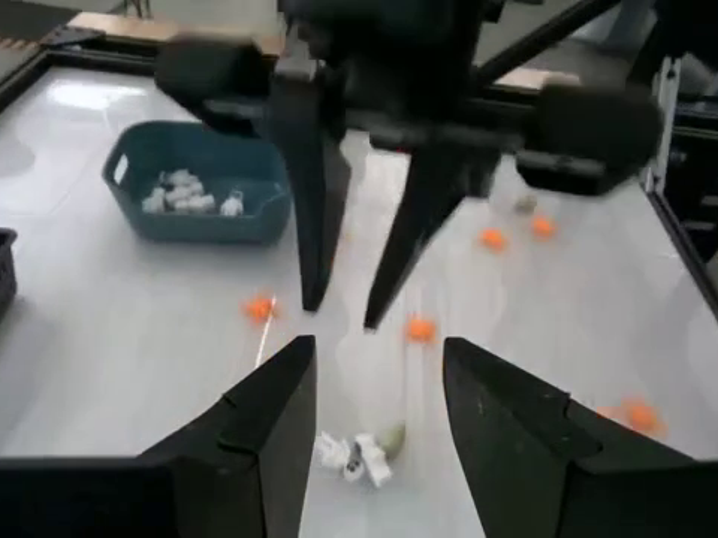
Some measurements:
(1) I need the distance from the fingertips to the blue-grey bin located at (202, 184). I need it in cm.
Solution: 39.4
